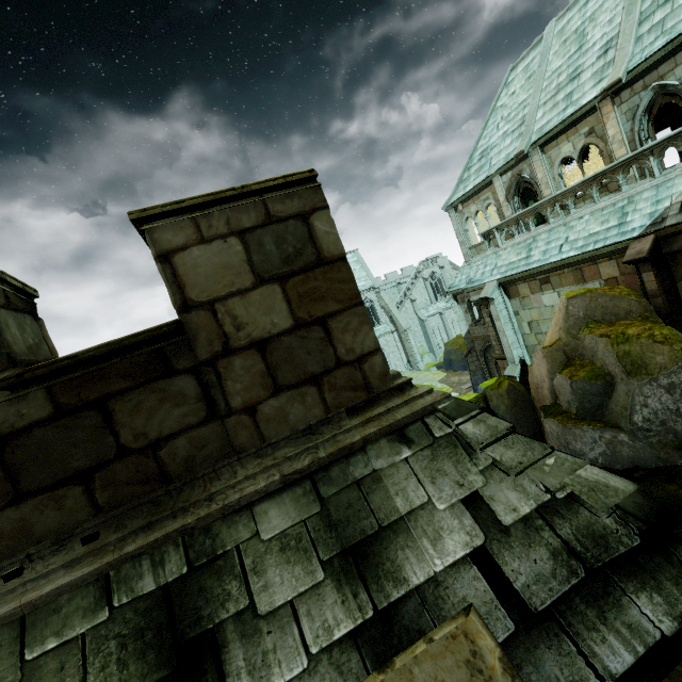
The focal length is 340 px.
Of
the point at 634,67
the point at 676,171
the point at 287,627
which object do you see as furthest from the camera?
the point at 634,67

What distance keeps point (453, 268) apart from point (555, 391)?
156ft

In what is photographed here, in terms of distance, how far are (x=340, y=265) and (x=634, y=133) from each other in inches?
656

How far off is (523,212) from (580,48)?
24.4ft

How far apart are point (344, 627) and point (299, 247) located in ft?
8.09

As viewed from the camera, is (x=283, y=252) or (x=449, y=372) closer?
(x=283, y=252)

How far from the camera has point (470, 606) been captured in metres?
1.93

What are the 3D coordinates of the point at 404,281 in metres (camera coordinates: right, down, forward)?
(9.83, -9.17, 52.84)

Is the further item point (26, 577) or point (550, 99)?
point (550, 99)

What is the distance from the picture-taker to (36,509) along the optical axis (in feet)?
7.06

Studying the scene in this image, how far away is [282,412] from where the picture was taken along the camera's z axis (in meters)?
2.57

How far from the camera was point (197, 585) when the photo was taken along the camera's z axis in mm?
2012

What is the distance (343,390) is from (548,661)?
1.90 meters

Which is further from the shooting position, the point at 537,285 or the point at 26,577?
the point at 537,285

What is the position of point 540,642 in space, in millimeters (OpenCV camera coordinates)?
(1071, 1613, 1827)

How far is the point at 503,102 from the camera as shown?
20.3 m

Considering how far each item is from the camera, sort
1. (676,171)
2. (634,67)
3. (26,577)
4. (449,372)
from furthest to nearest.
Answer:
(449,372), (634,67), (676,171), (26,577)

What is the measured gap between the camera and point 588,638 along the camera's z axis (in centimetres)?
182

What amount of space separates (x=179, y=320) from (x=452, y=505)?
228 cm

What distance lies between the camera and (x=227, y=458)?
2.47 m

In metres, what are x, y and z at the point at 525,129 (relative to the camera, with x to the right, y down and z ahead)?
(9.28, -10.61, 17.11)

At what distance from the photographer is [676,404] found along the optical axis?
28.9 feet

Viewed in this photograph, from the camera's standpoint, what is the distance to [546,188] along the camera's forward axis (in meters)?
16.7
